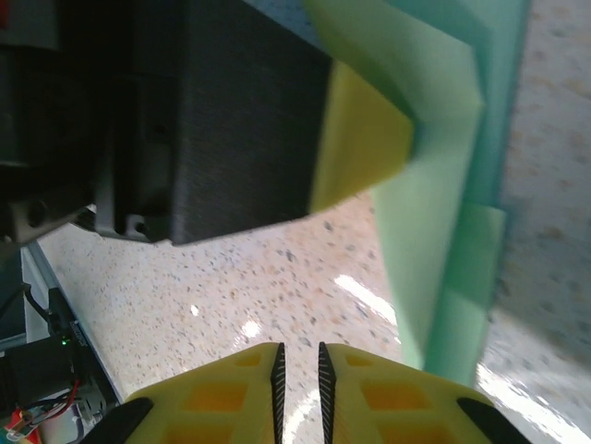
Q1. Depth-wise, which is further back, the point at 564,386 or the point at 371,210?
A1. The point at 371,210 lies farther out.

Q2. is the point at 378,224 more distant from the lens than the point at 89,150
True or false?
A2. True.

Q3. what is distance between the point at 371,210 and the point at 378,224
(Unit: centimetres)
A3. Around 0.5 cm, point to point.

